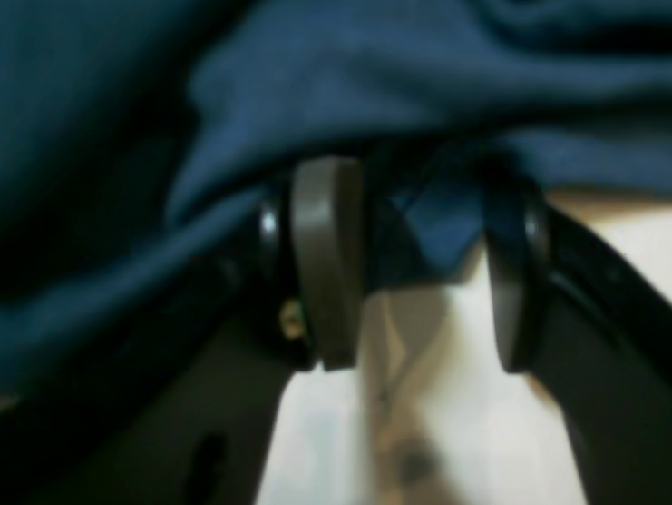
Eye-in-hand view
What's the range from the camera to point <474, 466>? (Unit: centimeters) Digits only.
11
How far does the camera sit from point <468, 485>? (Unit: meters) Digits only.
0.11
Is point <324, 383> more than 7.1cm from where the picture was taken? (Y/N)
Y
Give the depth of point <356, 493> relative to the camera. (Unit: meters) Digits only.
0.12
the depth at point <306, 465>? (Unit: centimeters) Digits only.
12
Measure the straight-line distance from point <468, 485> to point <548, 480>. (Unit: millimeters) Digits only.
18
